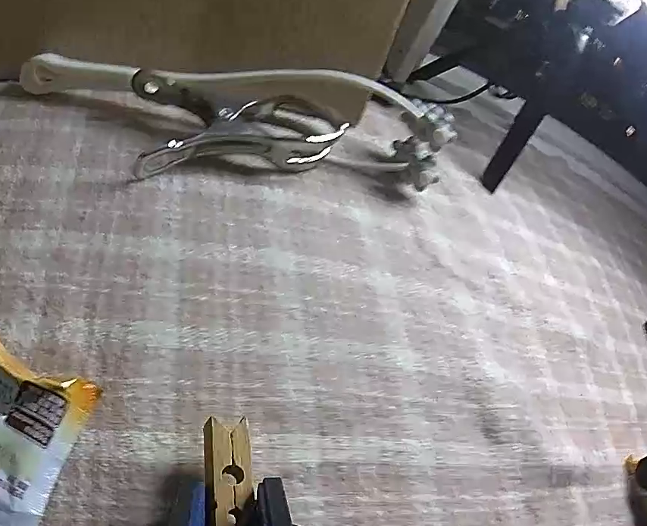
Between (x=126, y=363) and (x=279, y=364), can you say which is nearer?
(x=126, y=363)

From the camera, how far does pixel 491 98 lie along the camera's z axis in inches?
17.79

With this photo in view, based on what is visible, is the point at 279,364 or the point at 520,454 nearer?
the point at 279,364

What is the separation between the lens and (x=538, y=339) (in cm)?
23.9

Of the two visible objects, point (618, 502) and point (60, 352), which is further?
point (618, 502)

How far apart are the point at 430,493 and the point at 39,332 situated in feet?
0.487

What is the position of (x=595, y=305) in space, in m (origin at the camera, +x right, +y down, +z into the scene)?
(0.201, 0.019, 0.301)

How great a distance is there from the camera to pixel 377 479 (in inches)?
5.77

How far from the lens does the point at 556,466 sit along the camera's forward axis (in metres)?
0.187

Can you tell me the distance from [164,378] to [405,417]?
0.295 ft

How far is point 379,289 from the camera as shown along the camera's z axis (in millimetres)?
206

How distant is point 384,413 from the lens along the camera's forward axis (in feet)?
0.541

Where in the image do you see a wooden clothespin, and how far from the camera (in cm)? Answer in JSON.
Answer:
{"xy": [227, 501], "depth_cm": 10.3}

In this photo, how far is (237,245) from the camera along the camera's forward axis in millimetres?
189

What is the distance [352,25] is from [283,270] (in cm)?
16.2

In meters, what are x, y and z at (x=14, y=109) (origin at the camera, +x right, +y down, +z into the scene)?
(-0.153, -0.091, 0.197)

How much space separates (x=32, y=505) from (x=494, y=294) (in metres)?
0.233

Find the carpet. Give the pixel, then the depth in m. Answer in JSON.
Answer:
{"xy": [317, 311], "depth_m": 0.183}

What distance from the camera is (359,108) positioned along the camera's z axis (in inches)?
11.30
